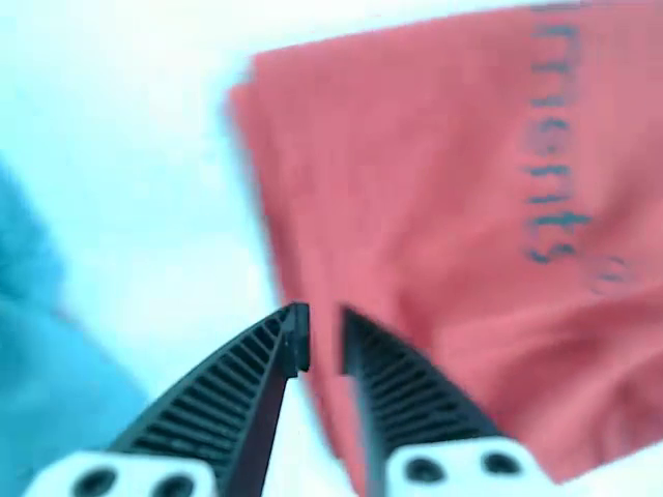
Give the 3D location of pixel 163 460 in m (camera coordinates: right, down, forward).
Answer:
(-0.027, 0.034, 0.074)

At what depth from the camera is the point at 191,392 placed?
93 mm

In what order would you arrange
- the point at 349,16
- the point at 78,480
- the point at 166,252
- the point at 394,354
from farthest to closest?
the point at 166,252 > the point at 349,16 > the point at 394,354 > the point at 78,480

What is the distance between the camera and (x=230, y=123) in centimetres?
15.0

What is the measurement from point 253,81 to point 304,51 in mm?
18

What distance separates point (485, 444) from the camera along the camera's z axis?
7.7 centimetres

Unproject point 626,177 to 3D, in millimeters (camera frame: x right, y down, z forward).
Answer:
(94, -22, 149)

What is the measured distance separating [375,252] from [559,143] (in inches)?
2.65

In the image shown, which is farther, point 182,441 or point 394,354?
point 394,354

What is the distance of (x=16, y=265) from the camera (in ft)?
0.508

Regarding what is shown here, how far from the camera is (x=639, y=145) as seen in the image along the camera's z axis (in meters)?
0.146

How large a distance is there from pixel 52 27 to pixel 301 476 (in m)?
0.180

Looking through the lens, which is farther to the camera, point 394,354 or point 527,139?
point 527,139

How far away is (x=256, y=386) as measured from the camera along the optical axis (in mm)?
96

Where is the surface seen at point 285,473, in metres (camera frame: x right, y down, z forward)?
(-0.018, 0.089, 0.186)

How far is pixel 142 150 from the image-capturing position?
0.504 feet

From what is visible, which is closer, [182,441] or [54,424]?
[182,441]

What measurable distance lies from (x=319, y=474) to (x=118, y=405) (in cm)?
8.1

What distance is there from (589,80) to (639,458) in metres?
0.141

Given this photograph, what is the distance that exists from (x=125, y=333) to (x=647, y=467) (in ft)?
0.670

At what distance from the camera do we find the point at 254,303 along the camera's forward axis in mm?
167

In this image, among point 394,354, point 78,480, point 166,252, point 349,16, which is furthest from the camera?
point 166,252

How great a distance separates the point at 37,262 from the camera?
0.158m
